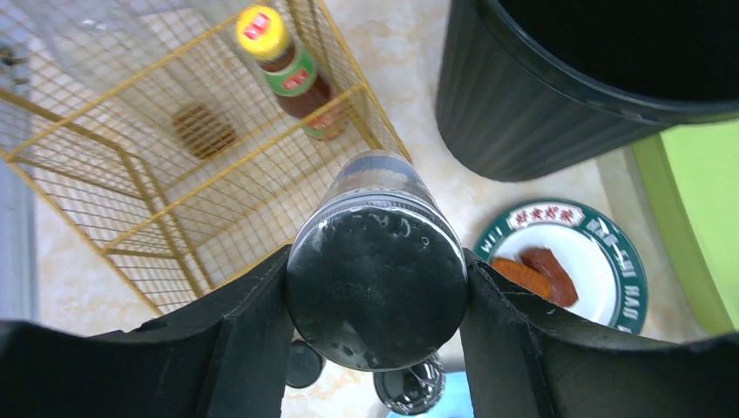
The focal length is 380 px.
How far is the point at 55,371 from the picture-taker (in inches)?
1.58

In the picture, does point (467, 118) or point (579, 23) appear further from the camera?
point (579, 23)

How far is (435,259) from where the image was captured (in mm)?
111

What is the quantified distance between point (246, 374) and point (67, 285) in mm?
497

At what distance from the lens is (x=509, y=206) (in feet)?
1.475

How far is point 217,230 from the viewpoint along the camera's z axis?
45.2 centimetres

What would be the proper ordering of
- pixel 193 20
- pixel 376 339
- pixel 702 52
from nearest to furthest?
pixel 376 339 < pixel 702 52 < pixel 193 20

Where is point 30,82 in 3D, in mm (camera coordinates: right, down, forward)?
(-466, -171, 503)

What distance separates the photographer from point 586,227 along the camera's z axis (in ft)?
1.412

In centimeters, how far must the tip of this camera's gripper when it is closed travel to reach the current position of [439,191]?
31.9

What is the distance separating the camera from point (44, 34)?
0.228m

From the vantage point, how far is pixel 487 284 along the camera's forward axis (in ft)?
0.343

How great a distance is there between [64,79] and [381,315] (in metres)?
0.588

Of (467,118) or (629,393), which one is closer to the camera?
(629,393)

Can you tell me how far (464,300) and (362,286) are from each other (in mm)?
31

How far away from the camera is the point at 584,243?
0.433 meters

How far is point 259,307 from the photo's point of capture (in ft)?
0.312

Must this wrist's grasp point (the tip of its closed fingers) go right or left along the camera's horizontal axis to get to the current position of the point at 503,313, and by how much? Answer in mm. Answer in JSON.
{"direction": "right", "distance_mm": 30}

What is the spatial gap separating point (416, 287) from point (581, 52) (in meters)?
0.407

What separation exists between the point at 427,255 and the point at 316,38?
0.320 metres

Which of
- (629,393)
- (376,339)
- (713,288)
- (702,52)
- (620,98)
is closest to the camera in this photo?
(629,393)

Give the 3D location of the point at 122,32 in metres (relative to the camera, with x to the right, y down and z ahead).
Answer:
(-0.169, -0.118, 0.249)

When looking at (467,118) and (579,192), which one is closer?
(467,118)

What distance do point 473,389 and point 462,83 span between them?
0.246 meters

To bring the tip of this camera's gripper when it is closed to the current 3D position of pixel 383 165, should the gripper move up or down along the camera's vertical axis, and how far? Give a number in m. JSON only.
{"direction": "up", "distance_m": 0.039}

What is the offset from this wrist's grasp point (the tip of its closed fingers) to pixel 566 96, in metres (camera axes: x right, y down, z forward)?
(0.107, -0.082, 0.060)

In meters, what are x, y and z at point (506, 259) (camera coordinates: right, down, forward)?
(0.146, 0.056, 0.417)
